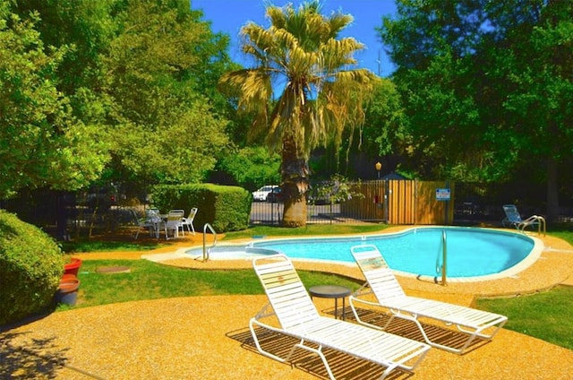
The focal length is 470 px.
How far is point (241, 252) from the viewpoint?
13.3 m

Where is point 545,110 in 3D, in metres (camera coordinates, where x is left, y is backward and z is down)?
(-9.52, -17.28, -2.91)

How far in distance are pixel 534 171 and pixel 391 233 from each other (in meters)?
11.0

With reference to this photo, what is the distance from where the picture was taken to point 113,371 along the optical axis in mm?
4980

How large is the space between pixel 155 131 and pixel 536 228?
15.6 meters

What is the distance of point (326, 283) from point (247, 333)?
10.8 ft

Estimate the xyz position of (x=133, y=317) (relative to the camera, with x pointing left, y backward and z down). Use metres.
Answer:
(2.26, -6.96, 1.89)

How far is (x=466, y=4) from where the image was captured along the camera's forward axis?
21.5 metres

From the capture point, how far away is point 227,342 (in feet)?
19.2

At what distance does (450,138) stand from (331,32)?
8869 millimetres

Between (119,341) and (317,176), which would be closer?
(119,341)

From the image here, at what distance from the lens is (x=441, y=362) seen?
523 cm

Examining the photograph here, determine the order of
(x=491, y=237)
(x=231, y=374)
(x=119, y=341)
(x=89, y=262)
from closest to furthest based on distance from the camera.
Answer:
(x=231, y=374) → (x=119, y=341) → (x=89, y=262) → (x=491, y=237)

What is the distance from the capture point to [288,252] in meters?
14.9

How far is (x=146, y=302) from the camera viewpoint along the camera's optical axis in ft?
25.8

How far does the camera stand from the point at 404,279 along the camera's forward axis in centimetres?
948

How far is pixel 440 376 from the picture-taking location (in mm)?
4844

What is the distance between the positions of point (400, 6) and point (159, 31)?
14.0m

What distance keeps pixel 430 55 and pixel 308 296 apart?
65.0 ft

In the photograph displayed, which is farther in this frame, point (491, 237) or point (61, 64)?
point (491, 237)

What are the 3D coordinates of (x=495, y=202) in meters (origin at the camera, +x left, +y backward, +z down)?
(-10.86, -24.45, 0.67)

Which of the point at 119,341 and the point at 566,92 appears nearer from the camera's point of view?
the point at 119,341

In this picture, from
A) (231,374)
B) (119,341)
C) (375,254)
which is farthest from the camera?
(375,254)
